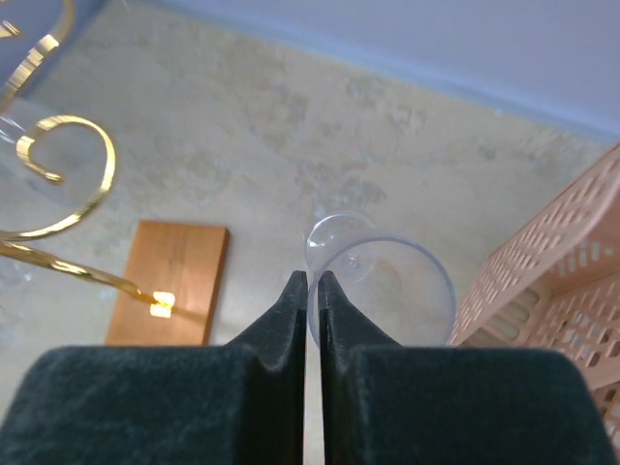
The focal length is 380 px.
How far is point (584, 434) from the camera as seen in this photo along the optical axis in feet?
0.100

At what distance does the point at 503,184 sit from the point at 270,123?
0.330 meters

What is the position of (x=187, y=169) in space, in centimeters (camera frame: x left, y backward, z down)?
(18.4, -54.3, -9.8)

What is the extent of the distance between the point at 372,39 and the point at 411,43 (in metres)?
0.060

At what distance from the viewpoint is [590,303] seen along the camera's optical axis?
33.8cm

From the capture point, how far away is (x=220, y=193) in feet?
1.720

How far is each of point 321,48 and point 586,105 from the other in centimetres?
38.4

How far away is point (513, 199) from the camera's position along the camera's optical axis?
481 millimetres

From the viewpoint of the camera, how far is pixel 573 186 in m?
0.272

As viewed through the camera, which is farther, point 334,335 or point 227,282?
point 227,282

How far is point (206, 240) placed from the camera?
18.87 inches

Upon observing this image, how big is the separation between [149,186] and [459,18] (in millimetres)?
467

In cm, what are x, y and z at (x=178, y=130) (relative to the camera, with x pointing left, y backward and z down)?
(20.6, -56.7, -16.1)

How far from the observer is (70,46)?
0.650m

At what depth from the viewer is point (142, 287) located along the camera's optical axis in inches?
18.38

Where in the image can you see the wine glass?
(387, 283)

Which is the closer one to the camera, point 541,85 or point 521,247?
point 521,247

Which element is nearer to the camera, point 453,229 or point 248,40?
point 453,229
